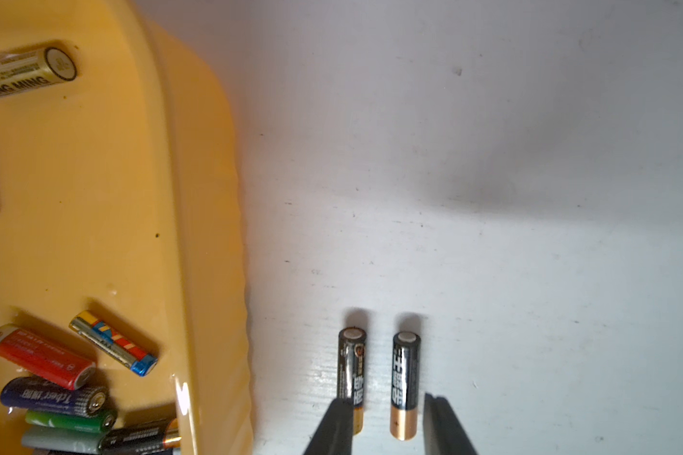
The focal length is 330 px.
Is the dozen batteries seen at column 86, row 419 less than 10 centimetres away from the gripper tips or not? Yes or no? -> No
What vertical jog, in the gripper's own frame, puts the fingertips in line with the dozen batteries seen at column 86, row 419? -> Down by 6.9 centimetres
